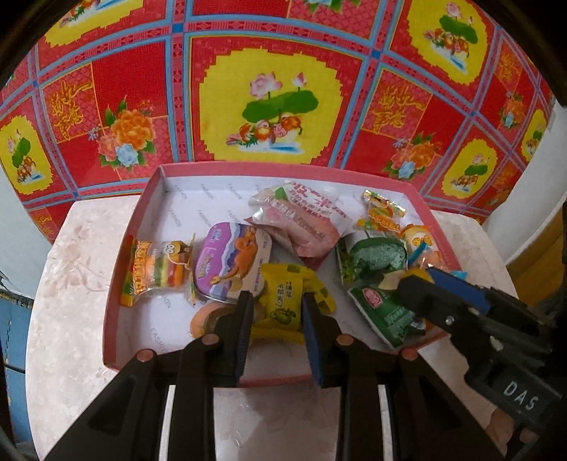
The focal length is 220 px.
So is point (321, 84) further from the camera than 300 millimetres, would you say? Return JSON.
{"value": false}
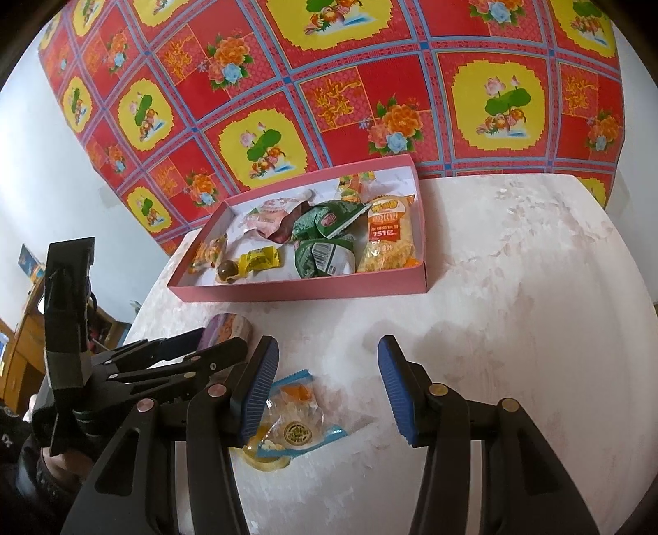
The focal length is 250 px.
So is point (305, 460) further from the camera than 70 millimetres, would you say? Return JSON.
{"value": true}
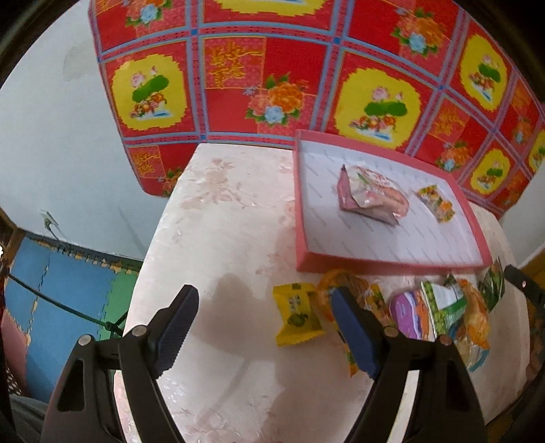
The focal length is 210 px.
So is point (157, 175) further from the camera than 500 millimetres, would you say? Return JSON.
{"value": false}
